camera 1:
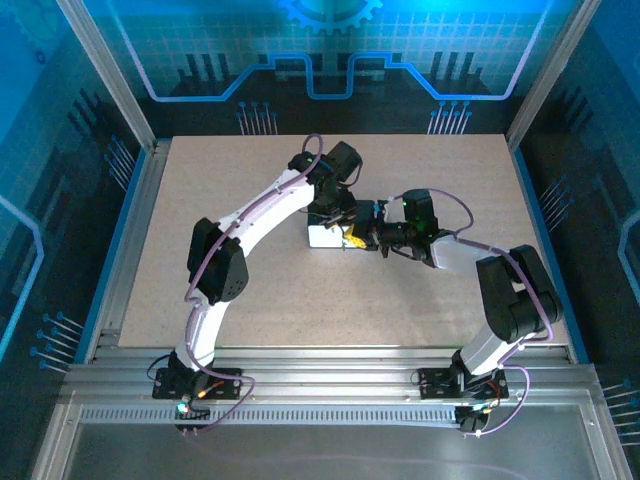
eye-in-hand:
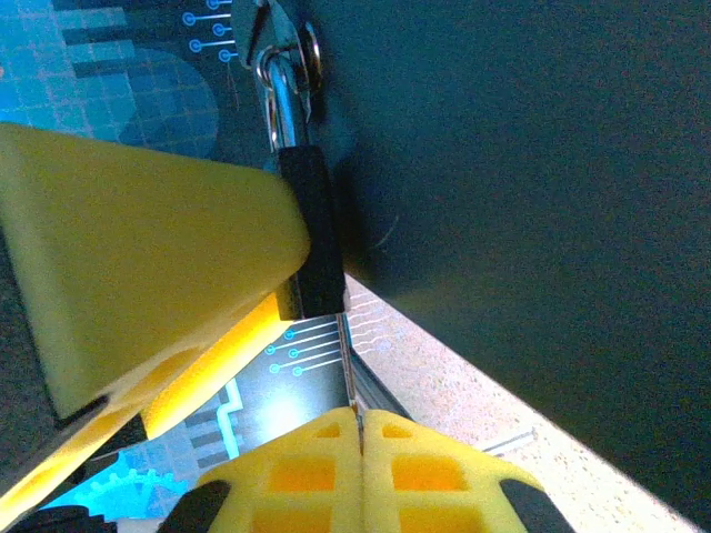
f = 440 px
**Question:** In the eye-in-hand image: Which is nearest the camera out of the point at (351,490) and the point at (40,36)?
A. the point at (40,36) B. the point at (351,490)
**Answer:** B

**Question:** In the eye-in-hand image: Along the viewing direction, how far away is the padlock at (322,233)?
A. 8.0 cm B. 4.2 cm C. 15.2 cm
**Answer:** A

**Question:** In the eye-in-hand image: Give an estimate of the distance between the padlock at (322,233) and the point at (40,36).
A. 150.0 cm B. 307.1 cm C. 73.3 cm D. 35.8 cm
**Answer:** C

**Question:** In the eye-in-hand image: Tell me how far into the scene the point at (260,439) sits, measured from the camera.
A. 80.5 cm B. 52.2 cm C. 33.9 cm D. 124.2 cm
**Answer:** A

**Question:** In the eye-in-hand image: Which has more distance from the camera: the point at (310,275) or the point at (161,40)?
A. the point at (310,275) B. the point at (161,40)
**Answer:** B

